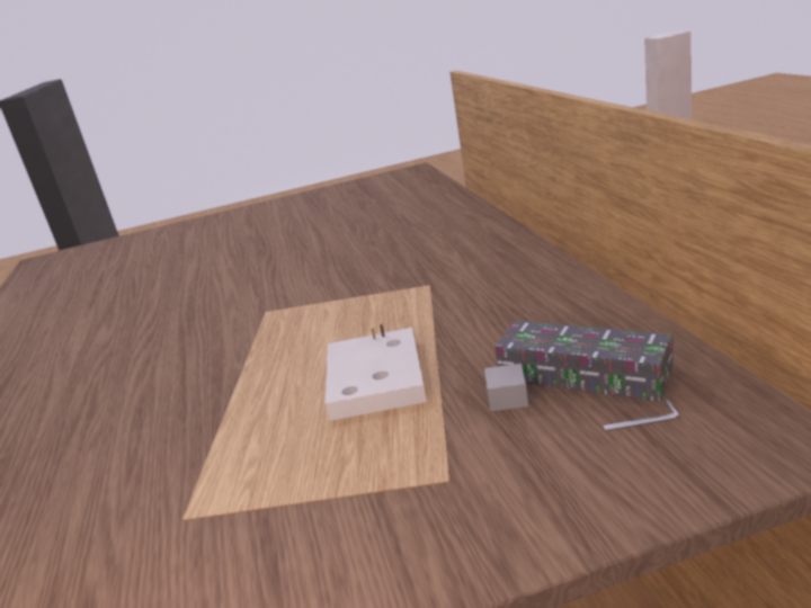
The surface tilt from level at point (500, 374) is 0 degrees.
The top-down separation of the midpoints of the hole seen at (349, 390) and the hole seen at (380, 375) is 4.6cm.
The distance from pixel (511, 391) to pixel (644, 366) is 15.0cm.
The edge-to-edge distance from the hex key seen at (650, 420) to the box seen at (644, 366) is 0.4cm.
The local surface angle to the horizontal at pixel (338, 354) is 0 degrees.
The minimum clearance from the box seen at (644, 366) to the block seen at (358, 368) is 9.6cm.
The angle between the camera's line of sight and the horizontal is 25 degrees.
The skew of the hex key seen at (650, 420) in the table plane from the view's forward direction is 89 degrees.
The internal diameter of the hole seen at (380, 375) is 2.2cm.
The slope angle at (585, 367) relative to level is 90 degrees.
